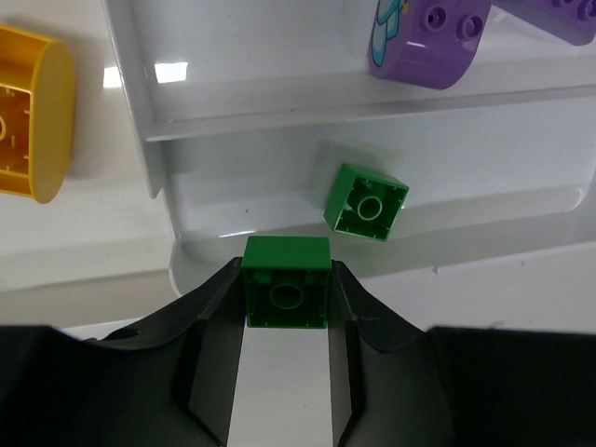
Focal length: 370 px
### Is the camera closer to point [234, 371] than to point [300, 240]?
Yes.

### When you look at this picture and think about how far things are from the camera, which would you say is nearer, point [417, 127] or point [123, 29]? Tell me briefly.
Of point [417, 127] and point [123, 29], the lower depth value goes to point [123, 29].

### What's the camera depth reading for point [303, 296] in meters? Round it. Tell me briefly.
From the viewpoint of this photo, point [303, 296] is 0.13 m away.

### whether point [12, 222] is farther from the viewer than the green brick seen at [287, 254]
Yes.

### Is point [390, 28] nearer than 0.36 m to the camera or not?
Yes.

